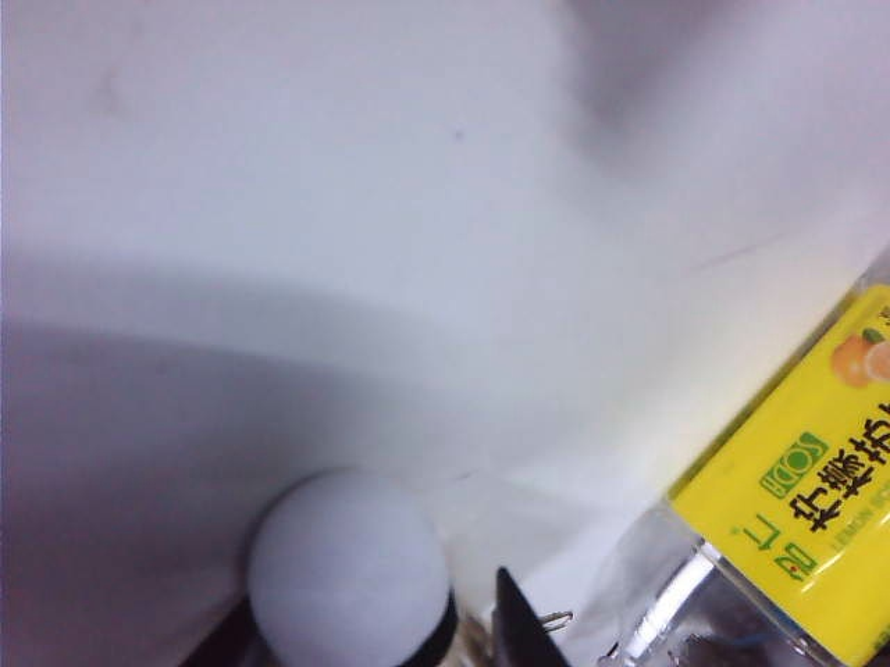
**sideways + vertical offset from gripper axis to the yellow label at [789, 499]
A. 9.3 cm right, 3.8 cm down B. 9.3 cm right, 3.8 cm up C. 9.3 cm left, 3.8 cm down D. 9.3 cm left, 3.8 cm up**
A

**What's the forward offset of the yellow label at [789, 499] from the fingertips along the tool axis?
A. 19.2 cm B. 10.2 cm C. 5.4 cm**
C

